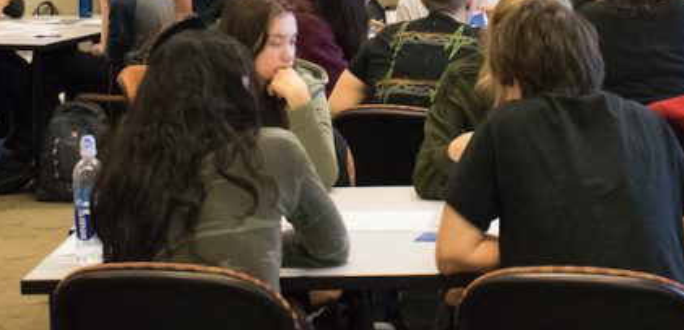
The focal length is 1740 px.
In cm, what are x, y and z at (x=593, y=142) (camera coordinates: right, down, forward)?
(43, -4, 298)

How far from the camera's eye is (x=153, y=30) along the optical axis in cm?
793

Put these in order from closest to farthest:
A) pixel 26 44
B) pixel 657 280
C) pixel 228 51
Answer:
pixel 657 280
pixel 228 51
pixel 26 44

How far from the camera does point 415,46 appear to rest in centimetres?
526

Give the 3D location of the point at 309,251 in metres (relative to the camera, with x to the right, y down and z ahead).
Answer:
(-0.06, 0.16, 3.31)

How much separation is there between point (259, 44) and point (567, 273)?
1.74 meters

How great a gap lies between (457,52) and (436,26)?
0.16 meters

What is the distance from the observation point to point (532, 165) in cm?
297

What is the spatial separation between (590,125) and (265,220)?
0.60 meters

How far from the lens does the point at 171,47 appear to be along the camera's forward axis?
3.15 metres

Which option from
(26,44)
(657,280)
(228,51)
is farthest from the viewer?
(26,44)

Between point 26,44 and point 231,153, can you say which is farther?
point 26,44

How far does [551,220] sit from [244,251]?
1.81 feet

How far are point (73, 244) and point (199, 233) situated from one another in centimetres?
51

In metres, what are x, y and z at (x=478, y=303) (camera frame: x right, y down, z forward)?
(0.22, 0.22, 2.76)

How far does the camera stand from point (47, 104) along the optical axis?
848cm

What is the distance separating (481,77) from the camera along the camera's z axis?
3982 mm

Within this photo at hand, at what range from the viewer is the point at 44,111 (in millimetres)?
8438

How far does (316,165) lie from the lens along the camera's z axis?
4207 mm

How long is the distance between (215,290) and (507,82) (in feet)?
2.48

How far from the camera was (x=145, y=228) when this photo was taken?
3060 millimetres
